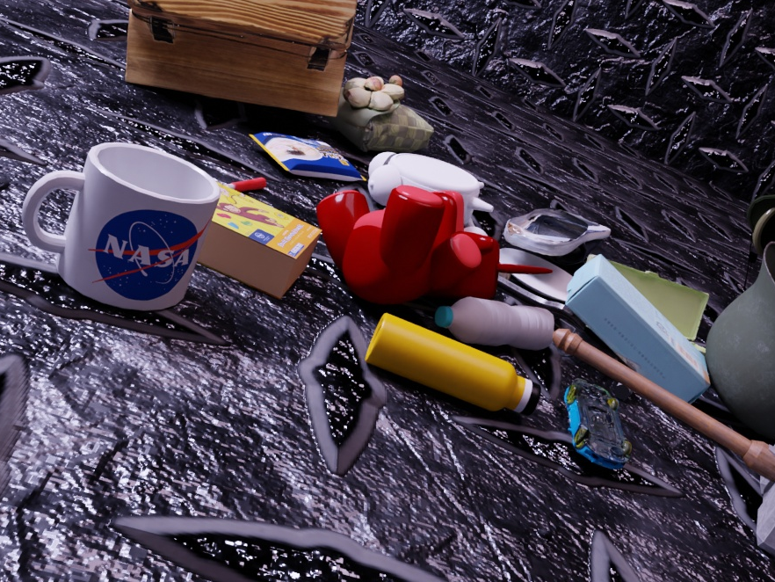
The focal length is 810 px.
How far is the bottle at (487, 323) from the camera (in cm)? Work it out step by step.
Edges: (434, 315), (554, 332)
Physical span ≈ 11.8 cm
Apparent span = √((554 − 434)² + (332 − 315)²) = 121 px
Distance from the camera = focal length × physical span ÷ apparent span = 810 × 11.8 ÷ 121 = 79.0 cm
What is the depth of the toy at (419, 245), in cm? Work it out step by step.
Edges: (343, 278), (550, 269)
Physical span ≈ 20.3 cm
Apparent span = √((550 − 343)² + (278 − 269)²) = 207 px
Distance from the camera = focal length × physical span ÷ apparent span = 810 × 20.3 ÷ 207 = 79.4 cm
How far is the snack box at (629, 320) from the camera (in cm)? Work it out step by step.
Edges: (576, 270), (702, 393)
Physical span ≈ 19.0 cm
Apparent span = √((702 − 576)² + (393 − 270)²) = 176 px
Distance from the camera = focal length × physical span ÷ apparent span = 810 × 19.0 ÷ 176 = 87.4 cm
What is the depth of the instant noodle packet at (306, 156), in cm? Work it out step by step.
Edges: (249, 135), (362, 179)
Physical span ≈ 15.6 cm
Apparent span = √((362 − 249)² + (179 − 135)²) = 121 px
Distance from the camera = focal length × physical span ÷ apparent span = 810 × 15.6 ÷ 121 = 104.4 cm
